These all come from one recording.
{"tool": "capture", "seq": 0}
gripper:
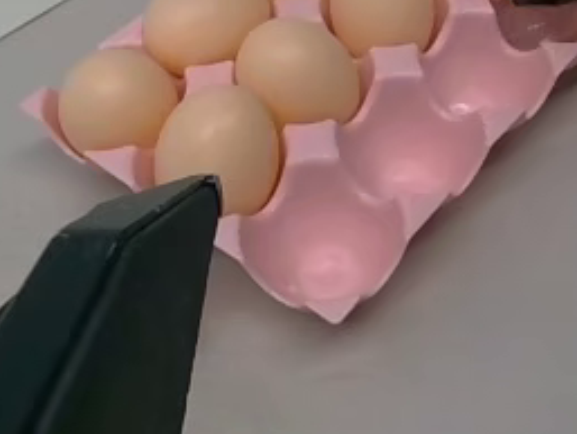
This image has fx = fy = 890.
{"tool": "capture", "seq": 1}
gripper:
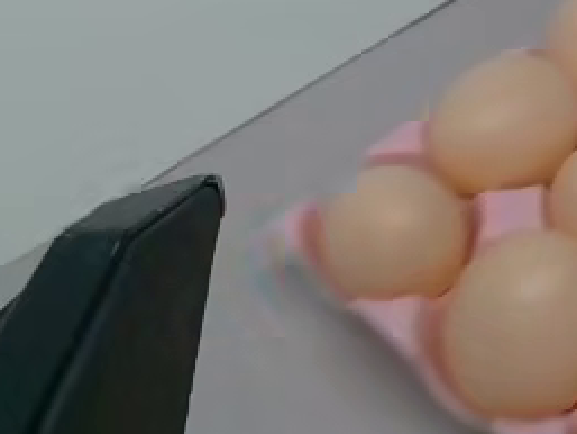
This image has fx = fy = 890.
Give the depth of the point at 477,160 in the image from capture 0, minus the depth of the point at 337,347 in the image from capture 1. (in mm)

48 millimeters.

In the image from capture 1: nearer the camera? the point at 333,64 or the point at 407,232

The point at 407,232.

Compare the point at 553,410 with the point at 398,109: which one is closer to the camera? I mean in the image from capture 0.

The point at 553,410.

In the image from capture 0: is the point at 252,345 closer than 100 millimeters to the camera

No.

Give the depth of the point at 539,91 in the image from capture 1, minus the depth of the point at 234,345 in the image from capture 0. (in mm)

-37 millimeters.

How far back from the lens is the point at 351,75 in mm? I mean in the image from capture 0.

About 290 millimeters.

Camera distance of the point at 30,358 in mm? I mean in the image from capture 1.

About 69 millimeters.

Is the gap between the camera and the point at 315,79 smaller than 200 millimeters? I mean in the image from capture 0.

No.

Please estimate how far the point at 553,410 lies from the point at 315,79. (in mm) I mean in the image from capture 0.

About 124 millimeters.

